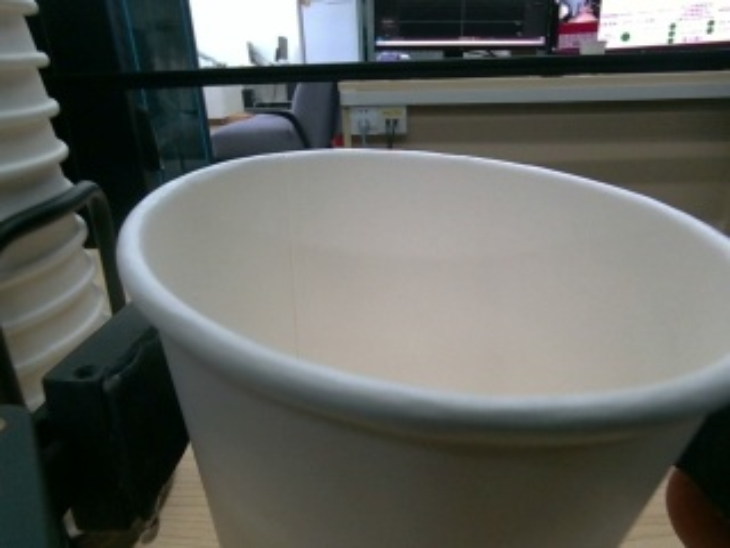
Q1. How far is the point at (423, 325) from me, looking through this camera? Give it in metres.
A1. 0.113 metres

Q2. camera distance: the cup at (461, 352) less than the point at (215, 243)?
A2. no

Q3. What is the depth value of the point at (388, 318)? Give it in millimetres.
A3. 111 millimetres

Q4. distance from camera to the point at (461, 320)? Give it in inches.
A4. 4.4 inches

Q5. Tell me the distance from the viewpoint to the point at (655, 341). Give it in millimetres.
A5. 78 millimetres

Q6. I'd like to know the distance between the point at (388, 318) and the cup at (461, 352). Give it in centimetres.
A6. 1.9 centimetres

